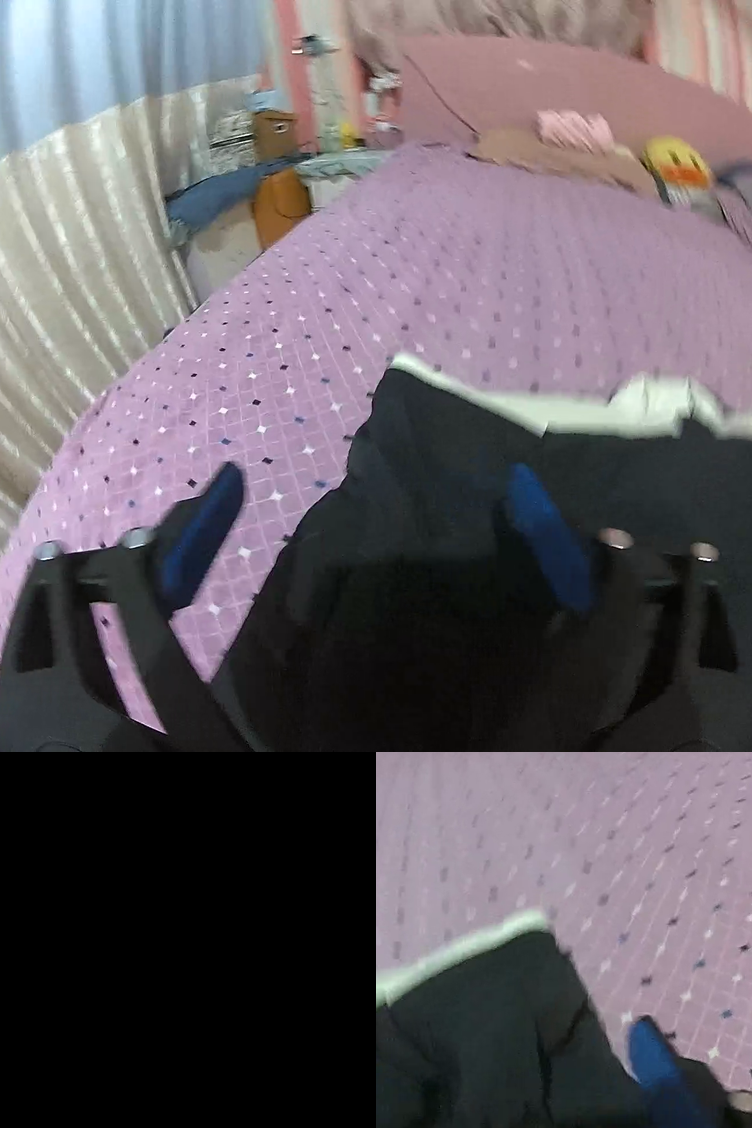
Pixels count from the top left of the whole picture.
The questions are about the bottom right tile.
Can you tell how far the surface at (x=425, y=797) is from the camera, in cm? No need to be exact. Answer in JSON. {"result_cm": 60}
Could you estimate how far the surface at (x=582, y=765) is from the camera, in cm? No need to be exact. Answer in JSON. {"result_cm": 61}
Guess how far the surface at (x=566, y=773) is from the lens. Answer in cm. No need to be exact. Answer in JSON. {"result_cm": 59}
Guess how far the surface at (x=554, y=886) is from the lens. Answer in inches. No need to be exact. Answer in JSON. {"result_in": 16}
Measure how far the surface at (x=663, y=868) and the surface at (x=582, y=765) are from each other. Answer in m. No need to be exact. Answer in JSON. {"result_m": 0.30}
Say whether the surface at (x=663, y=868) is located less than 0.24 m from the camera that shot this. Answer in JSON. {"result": false}
